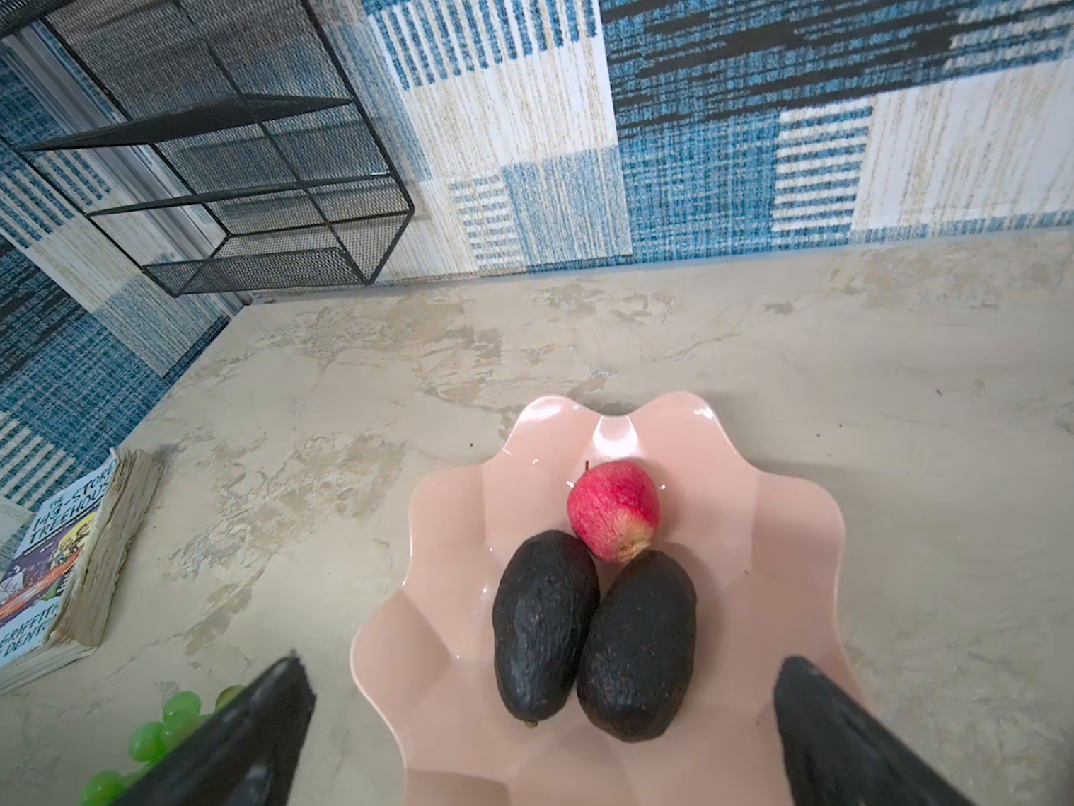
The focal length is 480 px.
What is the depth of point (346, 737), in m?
0.297
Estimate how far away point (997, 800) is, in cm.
20.4
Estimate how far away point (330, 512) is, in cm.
41.8
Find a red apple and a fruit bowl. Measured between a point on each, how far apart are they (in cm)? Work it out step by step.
Red apple: at (613, 497), depth ~ 27.1 cm
Fruit bowl: at (504, 785), depth ~ 23.5 cm
Offset across the image ~ 14.1 cm
Depth offset = 27.1 - 23.5 = 3.6 cm
Straight-line distance = sqrt(offset across the image**2 + depth offset**2) = sqrt(14.1**2 + 3.6**2) = 14.6 cm
